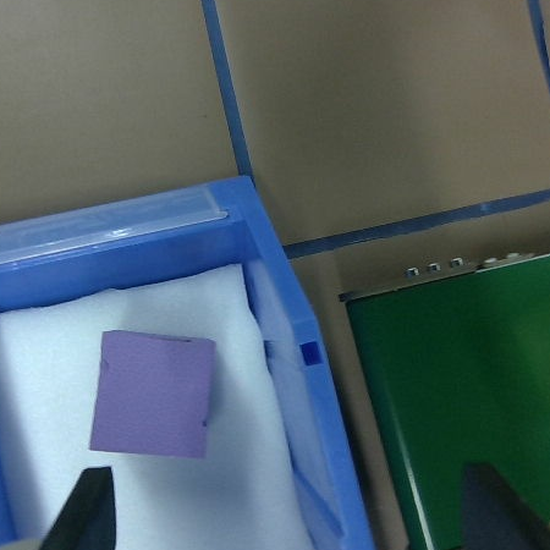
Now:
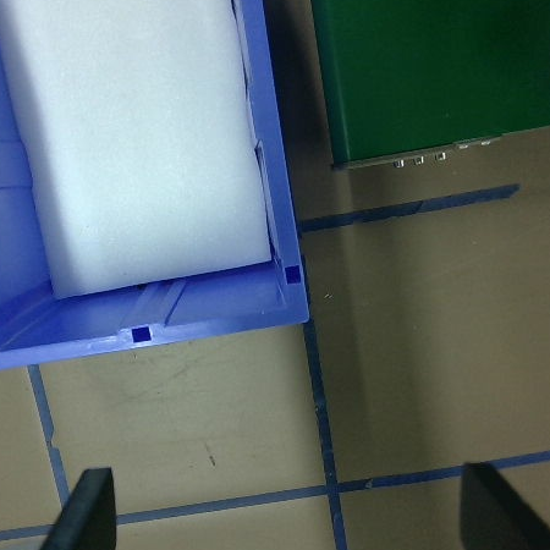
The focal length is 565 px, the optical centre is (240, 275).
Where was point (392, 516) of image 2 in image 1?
out of view
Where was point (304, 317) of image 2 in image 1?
out of view
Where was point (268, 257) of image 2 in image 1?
out of view
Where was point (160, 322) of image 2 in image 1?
out of view
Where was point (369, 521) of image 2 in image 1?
out of view
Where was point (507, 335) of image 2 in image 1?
out of view
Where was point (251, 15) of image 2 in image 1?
[330, 448]
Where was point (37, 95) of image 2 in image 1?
[37, 485]
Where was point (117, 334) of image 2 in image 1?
out of view
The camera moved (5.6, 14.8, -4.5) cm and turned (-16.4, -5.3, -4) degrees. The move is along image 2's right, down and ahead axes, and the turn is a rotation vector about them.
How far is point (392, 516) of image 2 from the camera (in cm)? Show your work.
Same point in image 1: out of view, so can't triangulate
Depth by eye ≈ 51.4 cm
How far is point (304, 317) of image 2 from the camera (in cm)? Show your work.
Same point in image 1: out of view, so can't triangulate
Depth by eye ≈ 33.2 cm
